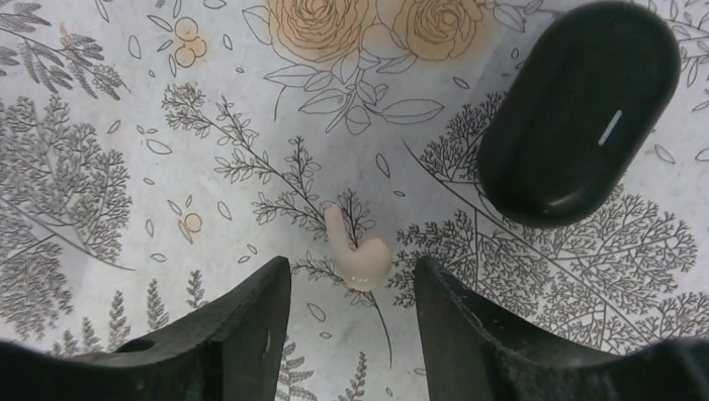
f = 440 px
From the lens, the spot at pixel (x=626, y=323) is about 141mm away.
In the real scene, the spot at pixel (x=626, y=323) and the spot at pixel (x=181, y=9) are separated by 190mm, point to point.
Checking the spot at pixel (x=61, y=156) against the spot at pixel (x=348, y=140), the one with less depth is the spot at pixel (x=348, y=140).
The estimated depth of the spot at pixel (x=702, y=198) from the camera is 134mm.
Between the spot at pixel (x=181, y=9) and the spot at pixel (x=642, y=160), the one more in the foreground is the spot at pixel (x=642, y=160).
